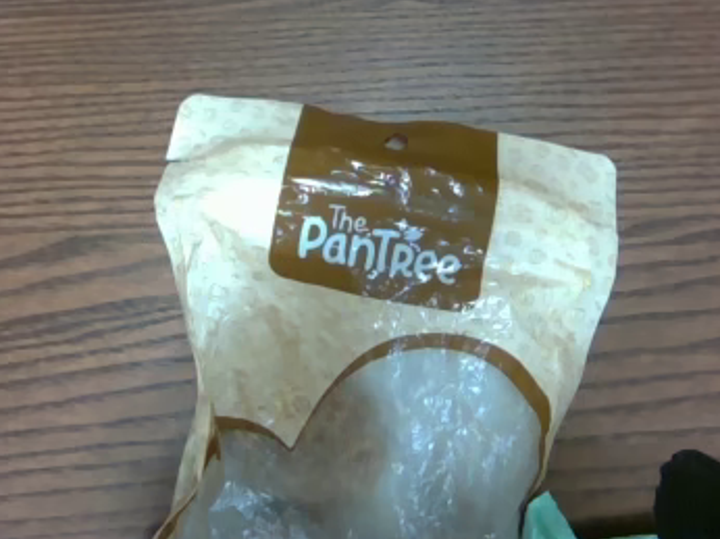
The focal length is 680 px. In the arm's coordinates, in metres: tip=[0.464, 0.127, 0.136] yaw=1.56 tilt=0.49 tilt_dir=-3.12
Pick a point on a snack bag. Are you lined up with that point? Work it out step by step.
Snack bag: at (394, 342)
Going straight down, the gripper lands at: (343, 370)
Error right in the image ≈ 0.016 m
Error up in the image ≈ 0.009 m
Image right, in the arm's axes = (cos(yaw), sin(yaw)) = (cos(1.56), sin(1.56)) = (0.011, 1.000)
Image up, in the arm's axes = (-sin(yaw), cos(yaw)) = (-1.000, 0.011)
Move = error right × image right + error up × image up = 0.016 × (0.011, 1.000) + 0.009 × (-1.000, 0.011) = (-0.009, 0.016) m
Target = tip + move = (0.464, 0.127) + (-0.009, 0.016) = (0.455, 0.143) m
Length of the move = √((-0.009)² + 0.016²) = 0.018 m
Lined up (within 0.02 m)? 0.018 < 0.02, so yes
